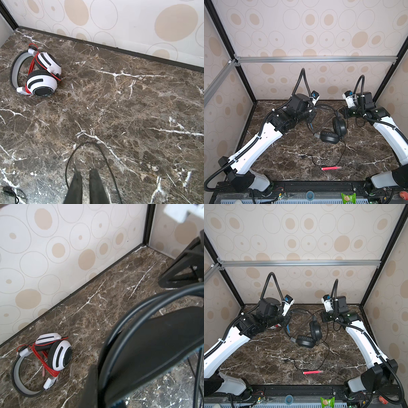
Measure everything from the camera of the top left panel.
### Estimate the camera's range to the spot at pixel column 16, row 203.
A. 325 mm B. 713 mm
A. 325 mm

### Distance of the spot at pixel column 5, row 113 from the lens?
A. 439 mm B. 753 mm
A. 439 mm

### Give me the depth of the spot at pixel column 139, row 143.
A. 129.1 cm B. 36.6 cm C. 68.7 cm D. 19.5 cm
B. 36.6 cm

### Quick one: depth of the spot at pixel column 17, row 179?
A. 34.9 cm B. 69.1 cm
A. 34.9 cm

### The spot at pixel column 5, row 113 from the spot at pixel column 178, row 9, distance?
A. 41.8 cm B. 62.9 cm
B. 62.9 cm

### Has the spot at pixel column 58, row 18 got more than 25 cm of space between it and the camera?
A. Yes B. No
A. Yes

